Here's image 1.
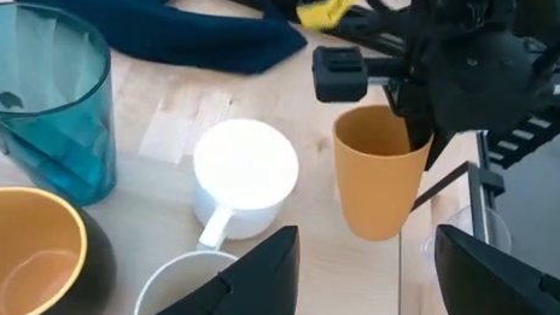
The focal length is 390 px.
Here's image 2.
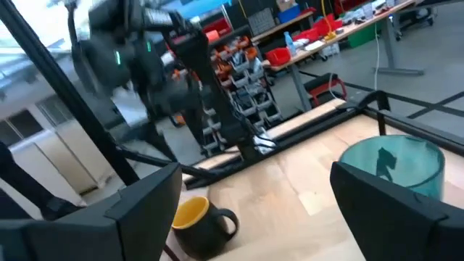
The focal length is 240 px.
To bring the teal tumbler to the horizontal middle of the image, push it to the left.
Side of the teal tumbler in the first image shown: left.
